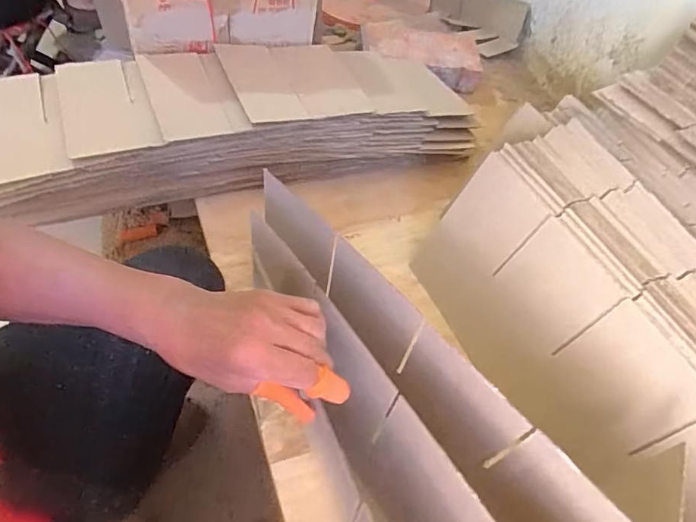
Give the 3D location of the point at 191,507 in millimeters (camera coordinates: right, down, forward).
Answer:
(-251, 394, 767)

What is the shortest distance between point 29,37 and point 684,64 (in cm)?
123.9

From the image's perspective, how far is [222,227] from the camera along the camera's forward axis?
0.679 meters

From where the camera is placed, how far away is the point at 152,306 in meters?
0.326

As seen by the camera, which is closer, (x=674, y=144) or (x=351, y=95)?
(x=674, y=144)

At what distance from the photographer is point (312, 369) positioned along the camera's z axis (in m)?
0.324

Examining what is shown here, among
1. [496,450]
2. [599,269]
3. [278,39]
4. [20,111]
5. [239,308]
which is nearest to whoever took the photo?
[239,308]

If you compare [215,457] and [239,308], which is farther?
[215,457]

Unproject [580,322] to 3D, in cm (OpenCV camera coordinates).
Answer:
(23.0, 6.1, 48.6)

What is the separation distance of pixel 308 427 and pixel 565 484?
0.264m

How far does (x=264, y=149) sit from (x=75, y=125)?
0.249m

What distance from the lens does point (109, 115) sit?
637mm

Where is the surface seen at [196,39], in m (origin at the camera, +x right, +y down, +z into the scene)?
(-0.225, -0.328, 0.713)

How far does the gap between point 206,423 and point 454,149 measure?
0.629 metres

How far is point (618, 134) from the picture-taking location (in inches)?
23.30

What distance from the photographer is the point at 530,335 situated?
0.537 m

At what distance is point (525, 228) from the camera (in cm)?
53.7

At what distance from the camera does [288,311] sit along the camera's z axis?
0.339m

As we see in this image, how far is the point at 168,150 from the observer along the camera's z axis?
61.2 cm

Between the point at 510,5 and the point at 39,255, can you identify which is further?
the point at 510,5

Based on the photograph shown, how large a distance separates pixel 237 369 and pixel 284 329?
0.128 feet

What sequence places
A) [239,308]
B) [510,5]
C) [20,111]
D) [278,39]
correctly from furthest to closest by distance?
1. [510,5]
2. [278,39]
3. [20,111]
4. [239,308]

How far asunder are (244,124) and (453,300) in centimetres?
35.3
